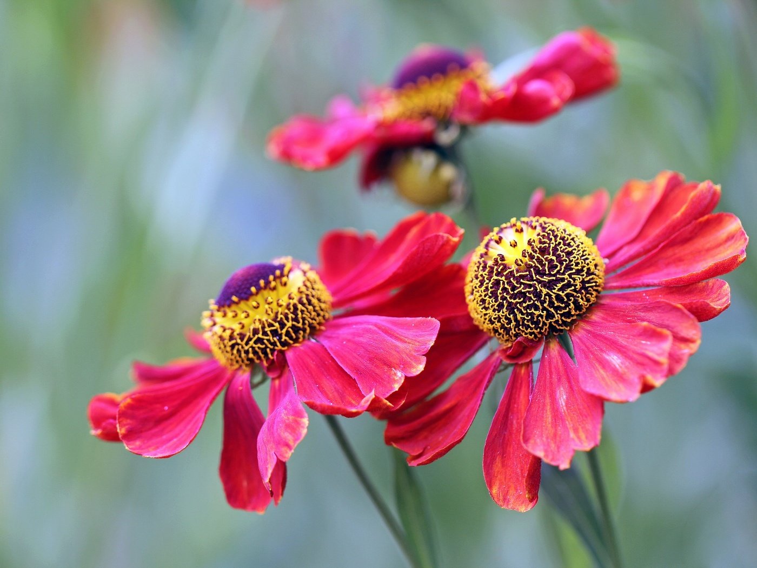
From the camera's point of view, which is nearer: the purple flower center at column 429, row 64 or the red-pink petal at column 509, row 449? The red-pink petal
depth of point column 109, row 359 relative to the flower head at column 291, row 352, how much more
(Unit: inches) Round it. 4 inches
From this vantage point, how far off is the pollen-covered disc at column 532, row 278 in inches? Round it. 6 inches
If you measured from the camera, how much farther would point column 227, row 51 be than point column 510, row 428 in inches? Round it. 5 inches
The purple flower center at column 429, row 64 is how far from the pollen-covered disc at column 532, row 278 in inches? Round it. 3 inches
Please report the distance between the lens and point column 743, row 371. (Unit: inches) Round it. 9 inches
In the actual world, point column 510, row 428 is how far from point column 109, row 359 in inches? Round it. 6 inches
